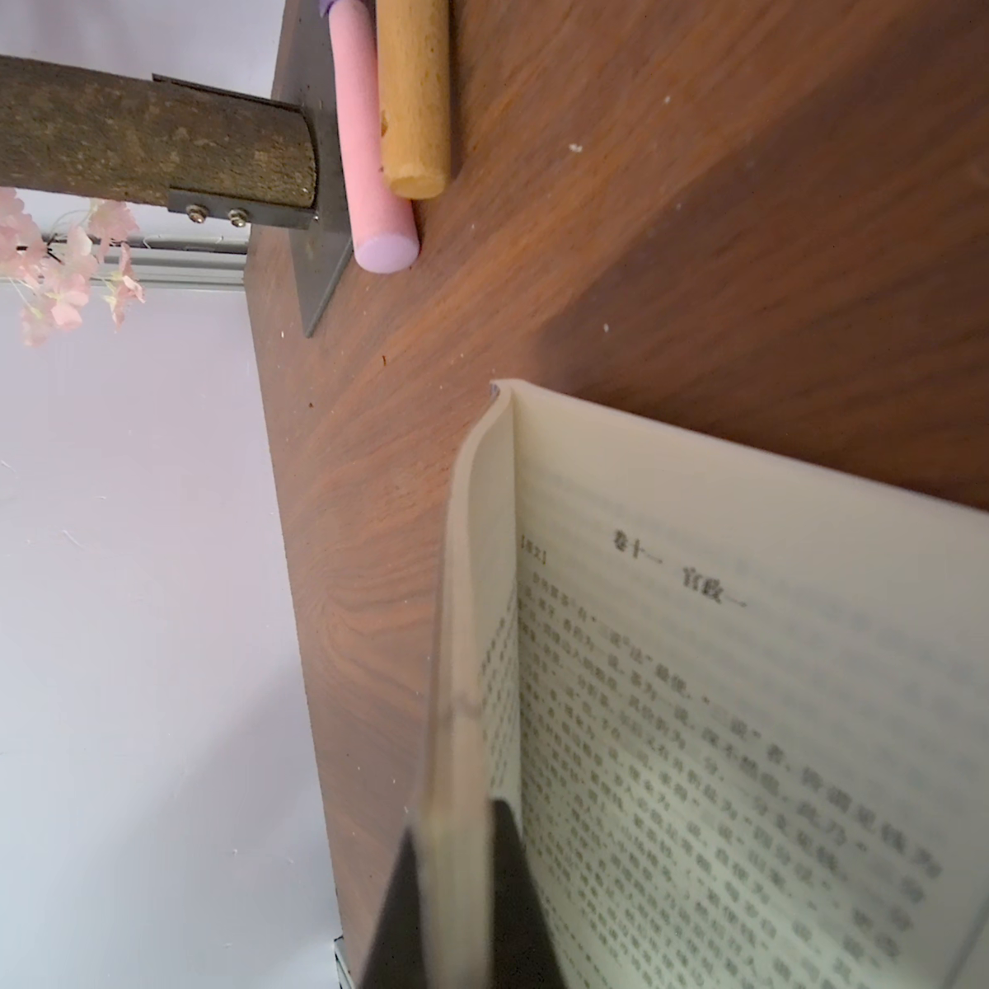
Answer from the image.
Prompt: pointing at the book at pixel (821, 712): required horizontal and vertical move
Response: right by 6.5 cm, then up by 1.6 cm

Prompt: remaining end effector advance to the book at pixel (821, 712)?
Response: roughly 0.7 cm

